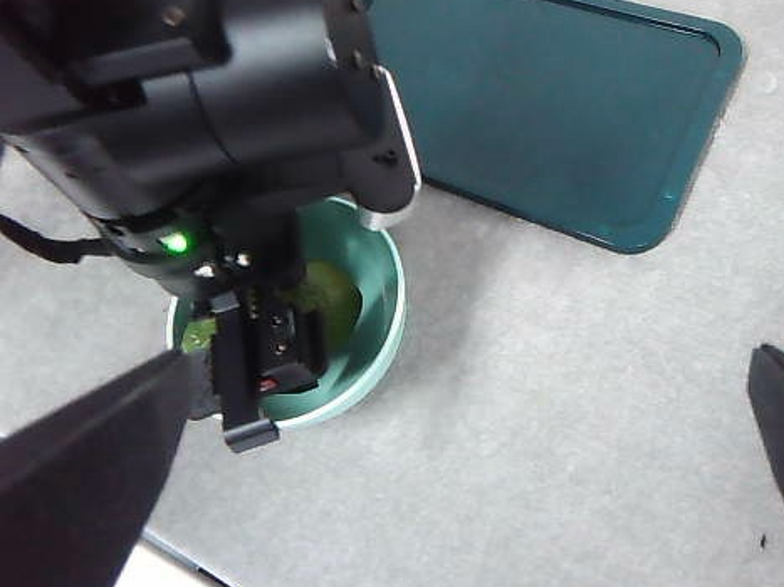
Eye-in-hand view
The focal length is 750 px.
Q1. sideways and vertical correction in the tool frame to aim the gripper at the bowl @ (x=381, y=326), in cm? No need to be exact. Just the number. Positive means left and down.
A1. [5, 13]

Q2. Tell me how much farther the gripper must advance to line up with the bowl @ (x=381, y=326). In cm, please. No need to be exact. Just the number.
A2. 23

